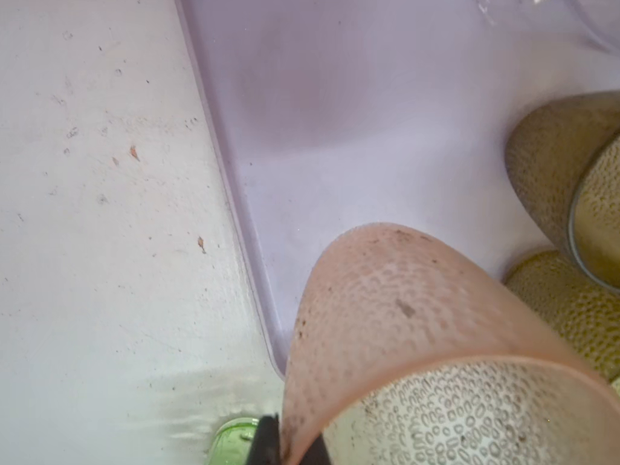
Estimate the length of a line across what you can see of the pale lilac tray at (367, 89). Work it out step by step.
Actual span ≈ 18.5 cm
Edges: (215, 140), (572, 44)
Span in pixels = √((572 − 215)² + (140 − 44)²) = 370 px
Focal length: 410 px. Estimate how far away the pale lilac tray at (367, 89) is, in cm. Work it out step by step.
Depth = focal length × actual span / span in pixels = 410 × 18.5 / 370 = 20.5 cm
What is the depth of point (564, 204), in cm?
15.1
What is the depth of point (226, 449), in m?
0.276
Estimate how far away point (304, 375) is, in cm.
8.8
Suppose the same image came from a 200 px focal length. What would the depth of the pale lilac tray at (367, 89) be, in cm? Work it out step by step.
Depth = focal length × actual span / span in pixels = 200 × 18.5 / 370 = 10.0 cm
